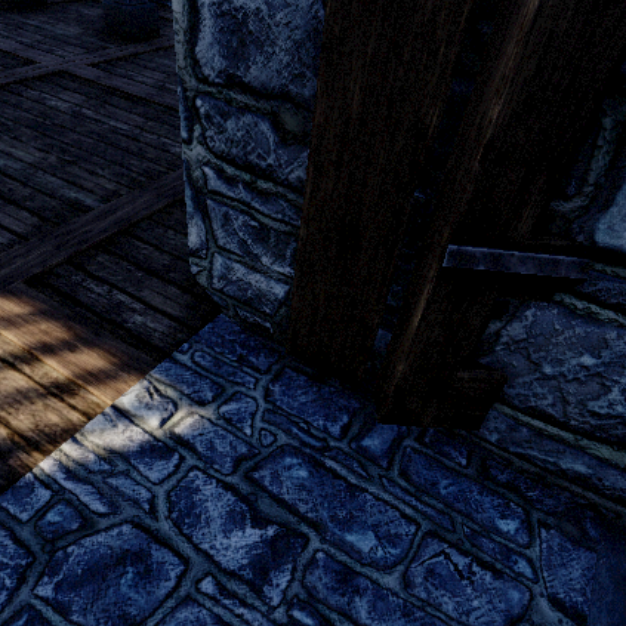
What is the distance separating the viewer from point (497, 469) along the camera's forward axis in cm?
205

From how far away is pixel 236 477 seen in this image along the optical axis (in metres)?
1.85

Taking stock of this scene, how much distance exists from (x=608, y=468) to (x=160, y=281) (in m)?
2.38

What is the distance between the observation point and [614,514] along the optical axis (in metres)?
1.90

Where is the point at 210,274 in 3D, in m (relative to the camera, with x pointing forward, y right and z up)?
(2.37, -0.52, 0.19)

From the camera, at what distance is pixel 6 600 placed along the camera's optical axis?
1410mm

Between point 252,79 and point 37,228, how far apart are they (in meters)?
2.12

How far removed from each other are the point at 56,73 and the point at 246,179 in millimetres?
4850

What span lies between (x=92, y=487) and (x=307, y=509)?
83 cm

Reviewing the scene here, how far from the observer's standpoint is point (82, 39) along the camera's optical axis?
6578 mm

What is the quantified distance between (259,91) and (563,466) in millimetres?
1826

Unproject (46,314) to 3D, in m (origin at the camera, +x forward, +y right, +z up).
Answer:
(2.43, -1.42, -0.01)

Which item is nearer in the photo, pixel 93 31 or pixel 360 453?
pixel 360 453

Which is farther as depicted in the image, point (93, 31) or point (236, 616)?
point (93, 31)

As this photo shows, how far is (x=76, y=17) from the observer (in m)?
7.47

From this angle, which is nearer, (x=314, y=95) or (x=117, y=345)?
(x=314, y=95)

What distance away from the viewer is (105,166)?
12.6 feet

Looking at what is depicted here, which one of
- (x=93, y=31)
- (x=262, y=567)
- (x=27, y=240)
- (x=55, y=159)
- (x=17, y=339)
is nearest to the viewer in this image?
(x=262, y=567)

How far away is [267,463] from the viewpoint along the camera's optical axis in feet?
6.29

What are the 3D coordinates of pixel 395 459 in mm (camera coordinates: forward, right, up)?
(2019, 350, -633)

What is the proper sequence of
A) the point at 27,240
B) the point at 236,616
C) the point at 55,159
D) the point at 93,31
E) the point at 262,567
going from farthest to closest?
the point at 93,31
the point at 55,159
the point at 27,240
the point at 262,567
the point at 236,616

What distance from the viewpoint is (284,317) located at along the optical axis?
7.41ft

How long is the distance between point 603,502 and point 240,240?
184cm
